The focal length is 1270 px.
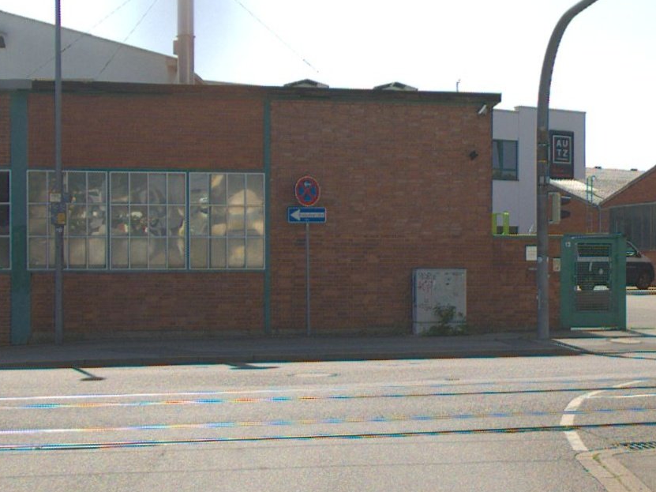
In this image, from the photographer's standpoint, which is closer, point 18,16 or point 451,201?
point 451,201

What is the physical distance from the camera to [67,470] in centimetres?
896

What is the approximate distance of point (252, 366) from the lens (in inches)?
748

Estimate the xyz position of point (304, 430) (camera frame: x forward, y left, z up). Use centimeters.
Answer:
(1106, 21, -152)

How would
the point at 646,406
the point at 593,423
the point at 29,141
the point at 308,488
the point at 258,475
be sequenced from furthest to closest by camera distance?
the point at 29,141 > the point at 646,406 > the point at 593,423 > the point at 258,475 > the point at 308,488

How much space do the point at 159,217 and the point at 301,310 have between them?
3561mm

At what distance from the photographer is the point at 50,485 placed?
27.5ft

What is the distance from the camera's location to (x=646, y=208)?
51464mm

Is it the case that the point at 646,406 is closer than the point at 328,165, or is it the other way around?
the point at 646,406

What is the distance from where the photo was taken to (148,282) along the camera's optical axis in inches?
1061

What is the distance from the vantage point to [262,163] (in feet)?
89.7

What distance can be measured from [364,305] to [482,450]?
17.9 m

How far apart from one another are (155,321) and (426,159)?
6726 millimetres

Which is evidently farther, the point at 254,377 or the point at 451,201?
the point at 451,201

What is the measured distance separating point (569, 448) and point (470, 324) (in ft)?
59.5

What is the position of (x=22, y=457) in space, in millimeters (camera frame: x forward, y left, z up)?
(9577, 2249, -1494)

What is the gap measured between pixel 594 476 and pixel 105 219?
19.4 m

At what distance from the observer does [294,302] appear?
27450 millimetres

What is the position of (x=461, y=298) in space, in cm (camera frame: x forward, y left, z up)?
(2763, -291, -110)

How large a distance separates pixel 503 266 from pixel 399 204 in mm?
2728

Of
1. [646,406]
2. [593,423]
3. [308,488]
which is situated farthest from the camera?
[646,406]

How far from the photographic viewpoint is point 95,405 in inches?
514

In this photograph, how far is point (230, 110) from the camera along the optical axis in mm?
27247
